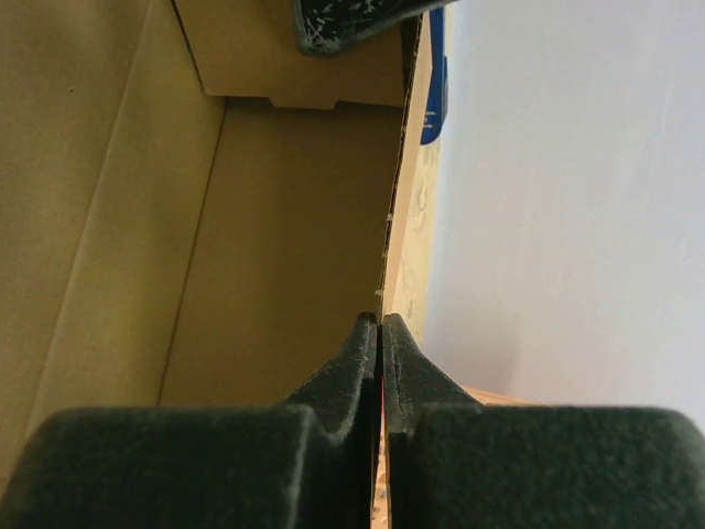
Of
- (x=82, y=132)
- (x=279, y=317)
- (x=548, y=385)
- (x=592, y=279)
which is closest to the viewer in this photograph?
(x=82, y=132)

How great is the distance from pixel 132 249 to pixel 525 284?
511 millimetres

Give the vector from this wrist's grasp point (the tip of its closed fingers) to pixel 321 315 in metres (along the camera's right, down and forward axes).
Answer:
(-0.021, 0.003, 0.044)

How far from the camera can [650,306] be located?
542mm

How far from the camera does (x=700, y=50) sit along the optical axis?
0.469 meters

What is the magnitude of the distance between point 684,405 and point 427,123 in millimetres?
468

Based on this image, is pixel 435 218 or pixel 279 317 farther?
pixel 435 218

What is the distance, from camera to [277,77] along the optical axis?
19.7 centimetres

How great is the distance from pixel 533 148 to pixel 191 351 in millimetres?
481

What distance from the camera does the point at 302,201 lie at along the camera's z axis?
205 millimetres

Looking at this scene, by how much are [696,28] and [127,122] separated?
55.6 centimetres

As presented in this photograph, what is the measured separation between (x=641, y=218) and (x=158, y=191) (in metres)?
0.526

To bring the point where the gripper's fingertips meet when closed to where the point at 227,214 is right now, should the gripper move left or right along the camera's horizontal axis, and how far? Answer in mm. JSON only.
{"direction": "left", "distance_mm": 62}

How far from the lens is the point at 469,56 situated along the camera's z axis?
1.831 feet

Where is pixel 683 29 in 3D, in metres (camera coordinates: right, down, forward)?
(0.341, -0.243, 0.471)

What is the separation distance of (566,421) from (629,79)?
58.7 centimetres

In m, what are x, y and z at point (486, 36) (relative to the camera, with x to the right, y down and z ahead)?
(0.155, -0.263, 0.547)

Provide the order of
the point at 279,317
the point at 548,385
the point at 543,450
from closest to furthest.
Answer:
the point at 543,450 → the point at 279,317 → the point at 548,385

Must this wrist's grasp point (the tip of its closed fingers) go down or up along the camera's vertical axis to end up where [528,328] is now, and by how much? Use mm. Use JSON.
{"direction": "down", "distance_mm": 66}

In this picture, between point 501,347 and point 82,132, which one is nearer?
point 82,132

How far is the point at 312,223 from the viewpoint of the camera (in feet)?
0.662

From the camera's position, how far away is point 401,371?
94 mm

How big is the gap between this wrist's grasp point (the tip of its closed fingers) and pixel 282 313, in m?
0.062

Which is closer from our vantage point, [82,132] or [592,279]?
[82,132]

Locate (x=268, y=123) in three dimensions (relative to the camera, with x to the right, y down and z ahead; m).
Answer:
(-0.037, -0.062, 0.216)

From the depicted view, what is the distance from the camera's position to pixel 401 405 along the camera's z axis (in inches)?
3.05

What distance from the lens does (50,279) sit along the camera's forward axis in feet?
0.509
